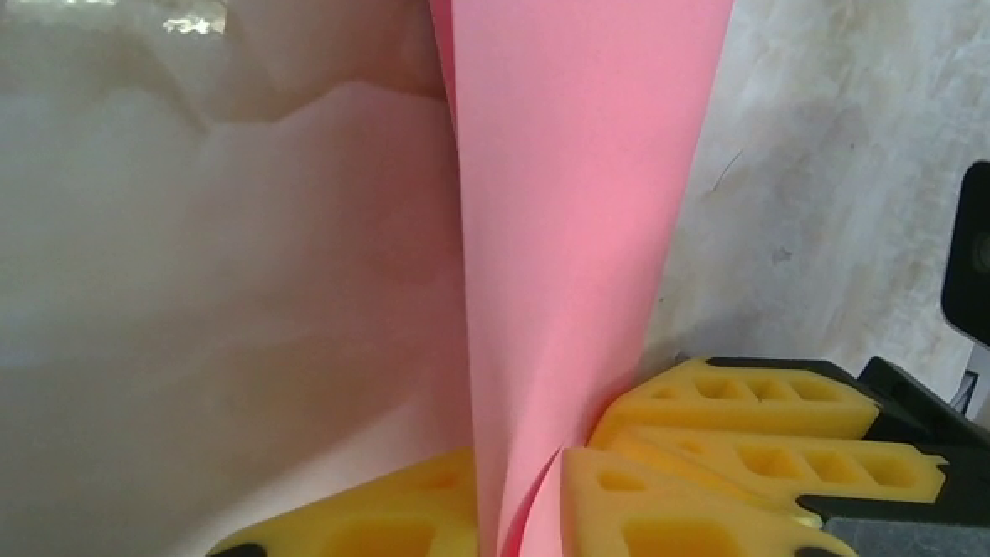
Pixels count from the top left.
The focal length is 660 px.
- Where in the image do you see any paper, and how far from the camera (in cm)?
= (x=571, y=165), 10.9 centimetres
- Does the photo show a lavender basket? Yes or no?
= no
